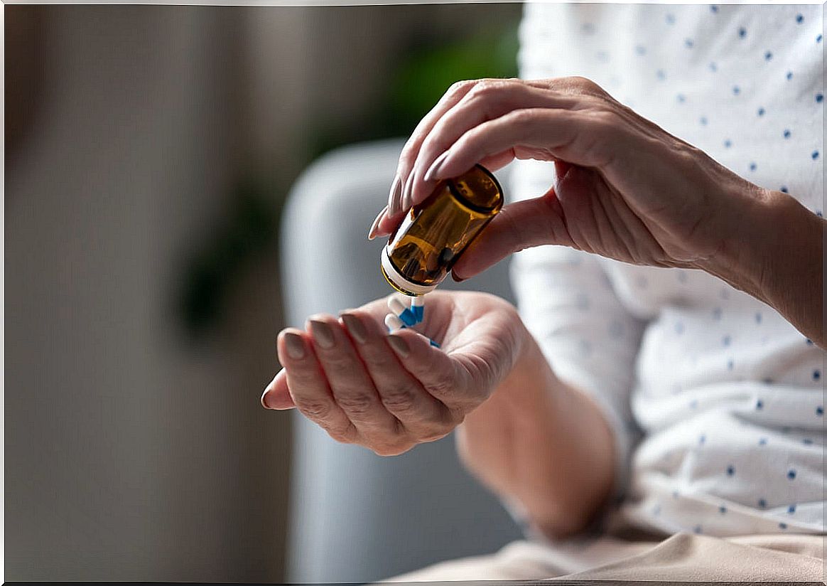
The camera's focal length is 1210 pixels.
<question>Could you tell me the width of the amber glass bottle near 440,231?</question>
<answer>0.028 m</answer>
<question>What would a ruler say the amber glass bottle near 440,231 is, lengthwise?</question>
<answer>0.064 m</answer>
